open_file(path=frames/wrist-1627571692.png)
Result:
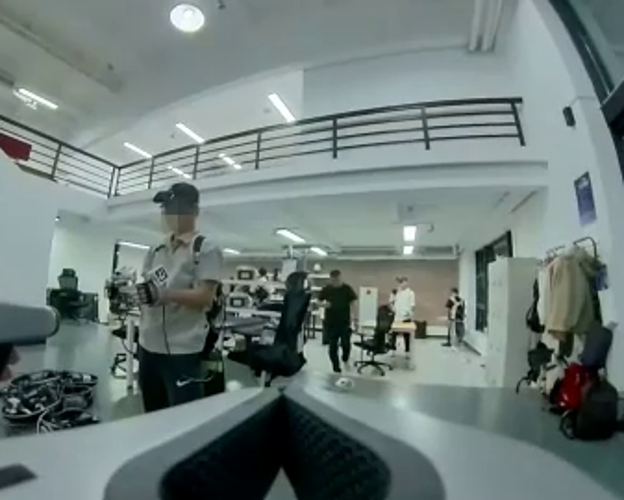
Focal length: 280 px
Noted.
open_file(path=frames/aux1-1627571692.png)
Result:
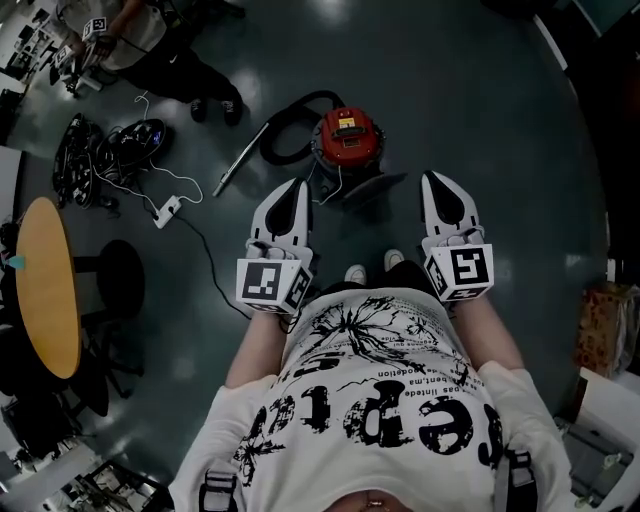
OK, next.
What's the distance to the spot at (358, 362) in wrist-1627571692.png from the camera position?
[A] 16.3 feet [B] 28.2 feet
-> [A] 16.3 feet
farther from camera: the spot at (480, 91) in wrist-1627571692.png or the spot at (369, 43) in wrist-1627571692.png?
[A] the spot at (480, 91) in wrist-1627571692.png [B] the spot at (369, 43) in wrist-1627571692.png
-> [B] the spot at (369, 43) in wrist-1627571692.png
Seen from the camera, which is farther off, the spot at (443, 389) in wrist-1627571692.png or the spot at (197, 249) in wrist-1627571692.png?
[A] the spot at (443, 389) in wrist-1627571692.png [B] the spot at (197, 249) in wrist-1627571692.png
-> [A] the spot at (443, 389) in wrist-1627571692.png
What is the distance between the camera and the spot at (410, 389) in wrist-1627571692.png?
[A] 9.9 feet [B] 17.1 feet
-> [A] 9.9 feet
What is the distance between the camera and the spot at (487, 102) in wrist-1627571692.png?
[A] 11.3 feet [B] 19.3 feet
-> [A] 11.3 feet
